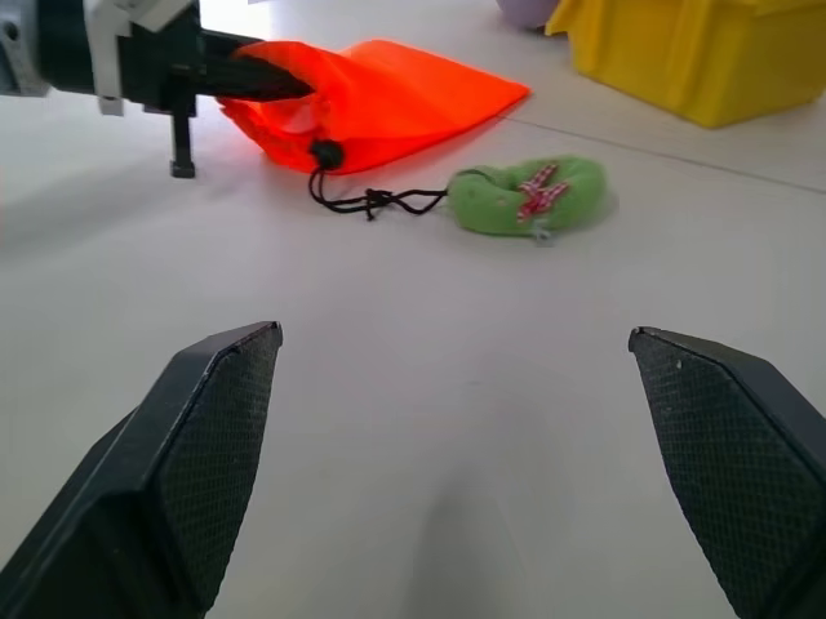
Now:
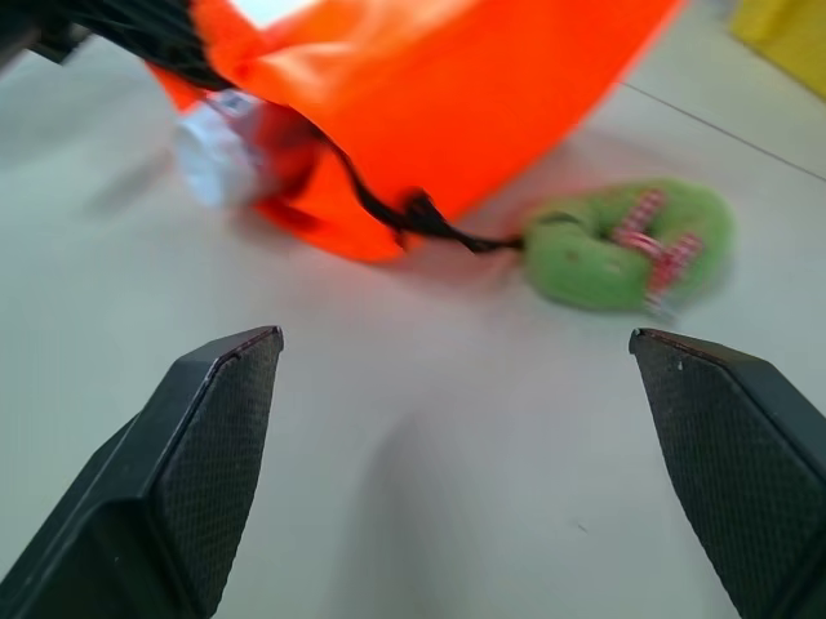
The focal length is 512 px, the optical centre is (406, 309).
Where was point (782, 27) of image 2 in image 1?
[605, 59]
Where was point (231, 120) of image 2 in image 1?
moved
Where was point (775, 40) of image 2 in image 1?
[604, 68]
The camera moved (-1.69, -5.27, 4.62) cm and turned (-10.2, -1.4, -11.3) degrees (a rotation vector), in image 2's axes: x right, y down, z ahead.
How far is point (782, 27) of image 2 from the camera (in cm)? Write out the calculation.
Same point in image 1: (605, 59)
Lens distortion: small
Without the rotation = (605, 59) rotated by (10.2, 1.4, 11.3) degrees = (702, -16)
Disparity in x = 702 − 782 = -80 px
Pixels from centre = 702 − 406 = 296 px
Depth = (focal length × move right − pixels from centre × move ahead) ÷ disparity = (512 × (-1.69) − 296 × 4.62) ÷ (-80) = (-865.28 − 1367.52) ÷ (-80) = -2232.8 ÷ (-80) = 27.9 cm
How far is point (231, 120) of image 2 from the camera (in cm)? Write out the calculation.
Same point in image 1: it moved, so can't triangulate
Depth ≈ 16.4 cm
